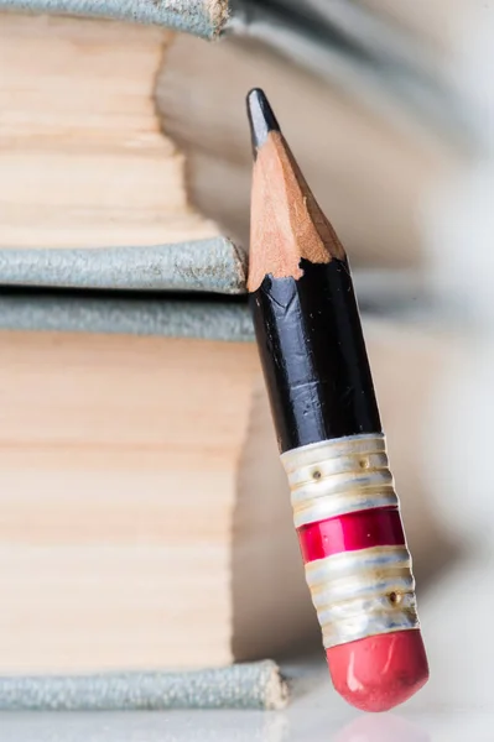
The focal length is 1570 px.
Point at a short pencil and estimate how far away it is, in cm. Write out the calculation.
Position in the image: (332, 432)
Endpoints: (258, 90), (386, 709)
Size in the image = √((386 - 258)² + (709 - 90)²) = 632 px
Physical size ≈ 4.7 cm
Depth = focal length · physical size / size in the image = 1570 · 4.7 / 632 = 11.7 cm
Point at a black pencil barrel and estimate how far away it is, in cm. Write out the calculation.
Position in the image: (313, 355)
Endpoints: (301, 264), (326, 439)
Size in the image = √((326 - 301)² + (439 - 264)²) = 177 px
Physical size ≈ 1.3 cm
Depth = focal length · physical size / size in the image = 1570 · 1.3 / 177 = 11.5 cm
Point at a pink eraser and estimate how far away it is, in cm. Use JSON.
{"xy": [379, 669], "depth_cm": 11.3}
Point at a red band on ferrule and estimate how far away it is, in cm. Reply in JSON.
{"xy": [352, 533], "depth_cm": 11.5}
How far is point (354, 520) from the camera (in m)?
0.115
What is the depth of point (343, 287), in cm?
11.9
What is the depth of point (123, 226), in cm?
12.2
